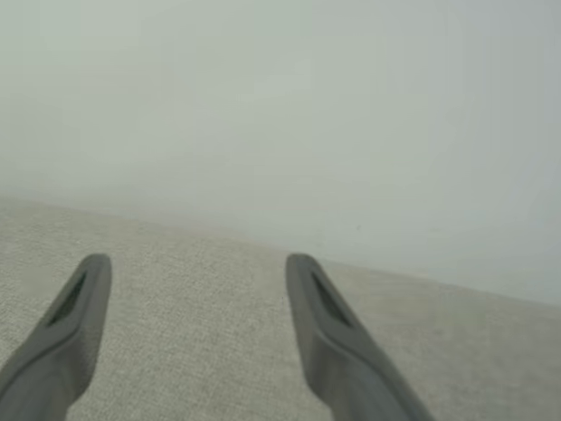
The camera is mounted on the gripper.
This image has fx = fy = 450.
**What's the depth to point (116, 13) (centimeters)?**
47.9

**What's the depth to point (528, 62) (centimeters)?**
43.0

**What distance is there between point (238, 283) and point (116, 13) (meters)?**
0.362

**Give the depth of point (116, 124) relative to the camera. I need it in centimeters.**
52.6

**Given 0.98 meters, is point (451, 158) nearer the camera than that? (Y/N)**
Y

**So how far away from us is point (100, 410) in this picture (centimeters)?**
17.6

